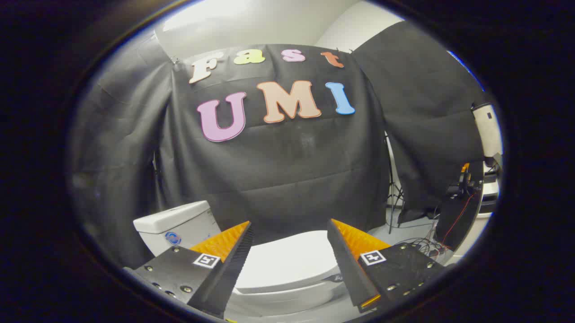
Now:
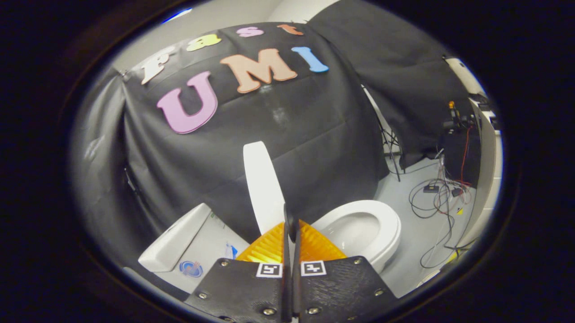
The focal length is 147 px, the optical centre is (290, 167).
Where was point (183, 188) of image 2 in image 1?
[196, 183]
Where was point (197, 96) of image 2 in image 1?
[230, 113]
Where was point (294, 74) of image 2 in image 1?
[319, 113]
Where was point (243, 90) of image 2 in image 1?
[268, 120]
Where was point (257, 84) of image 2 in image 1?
[281, 117]
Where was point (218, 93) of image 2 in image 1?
[248, 116]
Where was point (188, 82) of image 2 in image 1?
[227, 98]
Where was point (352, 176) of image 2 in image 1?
[341, 218]
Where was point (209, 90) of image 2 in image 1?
[241, 111]
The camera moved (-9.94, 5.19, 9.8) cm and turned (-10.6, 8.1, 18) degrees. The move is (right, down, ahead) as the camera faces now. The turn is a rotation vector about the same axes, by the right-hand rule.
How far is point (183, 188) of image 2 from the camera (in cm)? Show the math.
Same point in image 1: (196, 183)
Lens distortion: too large to triangulate
Estimated depth ≈ 55.0 cm
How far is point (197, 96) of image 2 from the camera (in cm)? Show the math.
Same point in image 1: (230, 113)
Lens distortion: too large to triangulate
Estimated depth ≈ 53.4 cm
